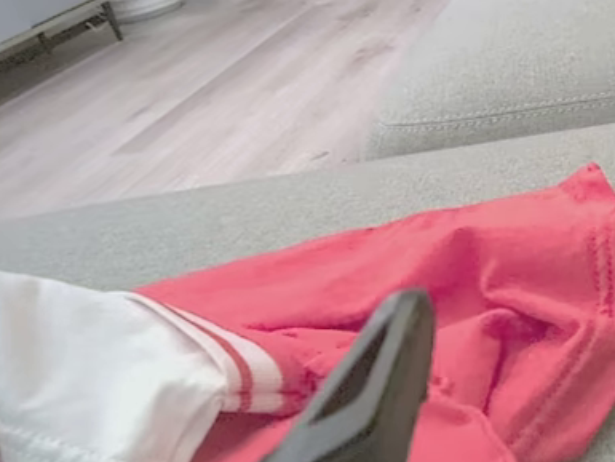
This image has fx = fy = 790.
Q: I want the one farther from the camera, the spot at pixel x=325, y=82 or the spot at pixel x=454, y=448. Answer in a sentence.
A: In terms of distance to the camera, between the spot at pixel x=325, y=82 and the spot at pixel x=454, y=448 the larger belongs to the spot at pixel x=325, y=82.
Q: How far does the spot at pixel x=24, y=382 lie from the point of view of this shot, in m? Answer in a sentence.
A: As far as I can tell, the spot at pixel x=24, y=382 is 0.228 m from the camera.
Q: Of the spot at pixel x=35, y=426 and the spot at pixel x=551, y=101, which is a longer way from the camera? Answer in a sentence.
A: Of the pair the spot at pixel x=35, y=426 and the spot at pixel x=551, y=101, the one farther out is the spot at pixel x=551, y=101.
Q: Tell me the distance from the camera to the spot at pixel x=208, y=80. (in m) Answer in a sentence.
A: Looking through the camera, the spot at pixel x=208, y=80 is about 2.344 m away.
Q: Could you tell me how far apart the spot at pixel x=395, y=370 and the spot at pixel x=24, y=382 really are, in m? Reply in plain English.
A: Straight-line distance, the spot at pixel x=395, y=370 to the spot at pixel x=24, y=382: 0.155 m.
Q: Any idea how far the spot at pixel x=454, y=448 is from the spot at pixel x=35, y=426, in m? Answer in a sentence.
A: The straight-line distance between the spot at pixel x=454, y=448 and the spot at pixel x=35, y=426 is 0.104 m.
